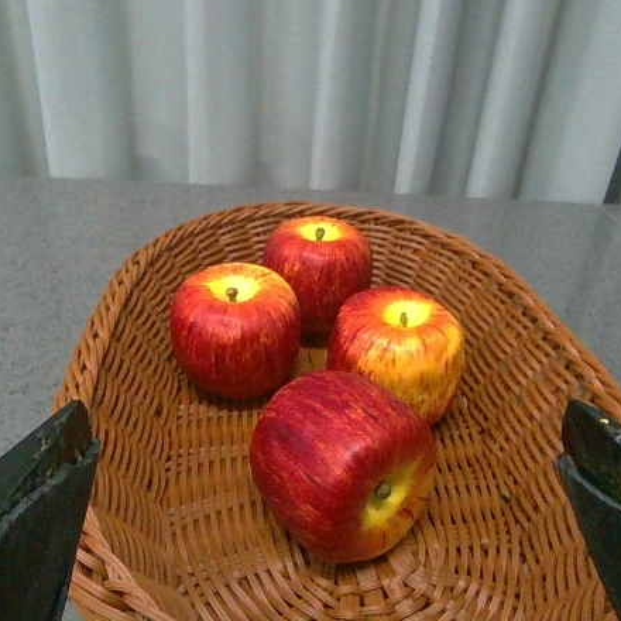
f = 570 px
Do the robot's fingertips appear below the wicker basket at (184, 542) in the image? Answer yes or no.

No.

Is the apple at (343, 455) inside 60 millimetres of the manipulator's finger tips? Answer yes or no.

No.

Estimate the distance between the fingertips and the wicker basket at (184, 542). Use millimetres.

The wicker basket at (184, 542) is 161 millimetres away.

